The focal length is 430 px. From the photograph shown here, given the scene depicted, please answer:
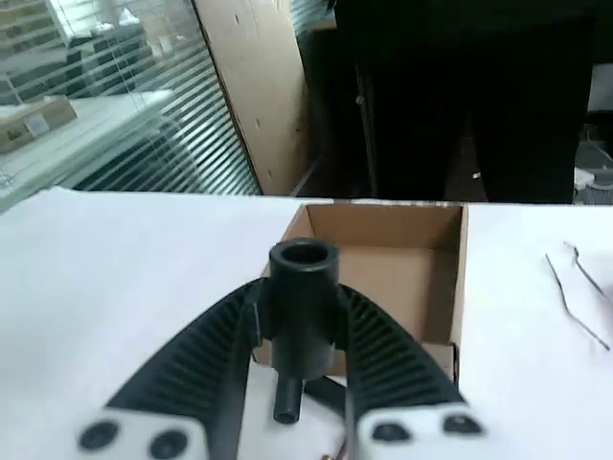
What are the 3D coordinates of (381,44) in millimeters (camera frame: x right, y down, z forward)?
(111, -308, 719)

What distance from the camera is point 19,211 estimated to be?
2.167 ft

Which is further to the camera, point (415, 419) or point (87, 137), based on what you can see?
point (87, 137)

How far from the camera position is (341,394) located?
28.4cm

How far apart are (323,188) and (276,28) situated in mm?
552

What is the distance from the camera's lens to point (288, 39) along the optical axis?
132.1cm

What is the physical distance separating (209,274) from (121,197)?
0.886ft

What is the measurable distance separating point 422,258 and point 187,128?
0.801m

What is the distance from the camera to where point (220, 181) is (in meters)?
1.126

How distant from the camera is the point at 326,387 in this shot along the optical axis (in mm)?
289

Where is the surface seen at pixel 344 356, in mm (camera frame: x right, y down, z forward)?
(20, 86, 292)

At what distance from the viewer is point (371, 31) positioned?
0.714 meters

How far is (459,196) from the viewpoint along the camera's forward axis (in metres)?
1.188

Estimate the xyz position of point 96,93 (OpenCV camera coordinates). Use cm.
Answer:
(-42.2, -26.3, 83.4)

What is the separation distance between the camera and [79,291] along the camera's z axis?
46.1cm

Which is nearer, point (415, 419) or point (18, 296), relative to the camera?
point (415, 419)

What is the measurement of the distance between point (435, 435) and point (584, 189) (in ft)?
5.227

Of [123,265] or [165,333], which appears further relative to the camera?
[123,265]

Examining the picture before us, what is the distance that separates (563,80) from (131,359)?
726mm

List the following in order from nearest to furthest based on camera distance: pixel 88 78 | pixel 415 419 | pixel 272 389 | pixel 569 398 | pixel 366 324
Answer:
pixel 415 419 → pixel 366 324 → pixel 569 398 → pixel 272 389 → pixel 88 78

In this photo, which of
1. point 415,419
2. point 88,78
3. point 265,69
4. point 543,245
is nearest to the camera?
point 415,419

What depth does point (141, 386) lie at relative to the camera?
0.091 metres

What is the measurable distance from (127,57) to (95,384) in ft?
2.443
